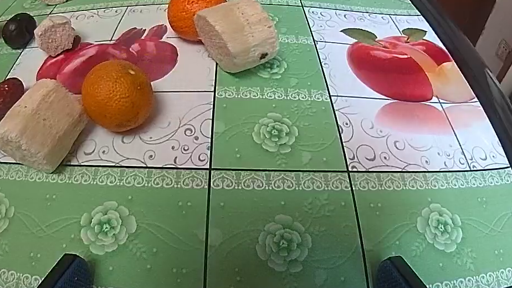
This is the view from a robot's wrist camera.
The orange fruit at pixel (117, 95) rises 2.7 cm from the tabletop.
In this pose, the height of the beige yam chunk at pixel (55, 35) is 2.2 cm.
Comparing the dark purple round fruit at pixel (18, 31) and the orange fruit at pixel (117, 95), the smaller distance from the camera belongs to the orange fruit.
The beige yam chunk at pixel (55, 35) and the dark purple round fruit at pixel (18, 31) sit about 3.8 cm from each other.
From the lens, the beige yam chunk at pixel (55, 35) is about 17.8 cm away.
